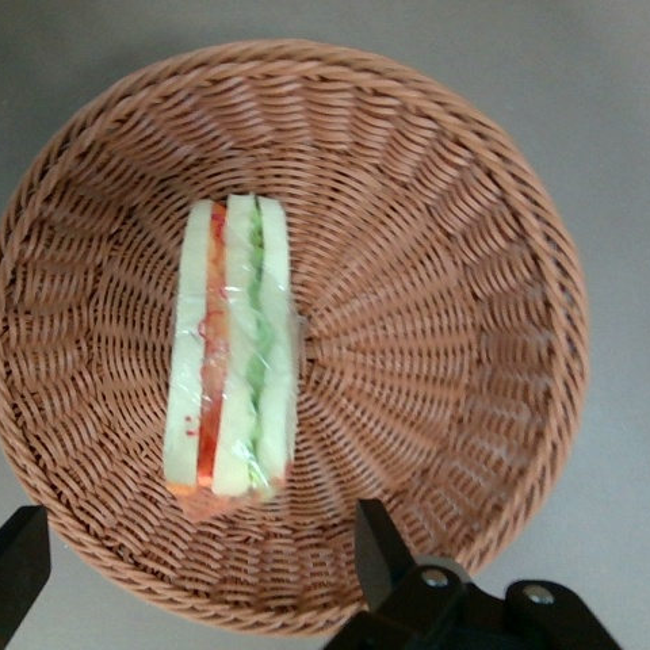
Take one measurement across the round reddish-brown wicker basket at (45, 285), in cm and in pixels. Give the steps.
True size: about 29.4 cm
Edges: (3, 450), (555, 216)
Size in the image = sqrt((555 - 3)^2 + (450 - 216)^2) = 600 px
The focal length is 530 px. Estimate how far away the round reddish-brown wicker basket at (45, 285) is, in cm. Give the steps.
Depth = focal length * true size / size in the image = 530 * 29.4 / 600 = 26.0 cm
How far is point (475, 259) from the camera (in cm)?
26.7
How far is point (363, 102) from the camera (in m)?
0.24
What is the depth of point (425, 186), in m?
0.26
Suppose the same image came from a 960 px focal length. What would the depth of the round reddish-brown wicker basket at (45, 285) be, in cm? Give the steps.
Depth = focal length * true size / size in the image = 960 * 29.4 / 600 = 47.0 cm
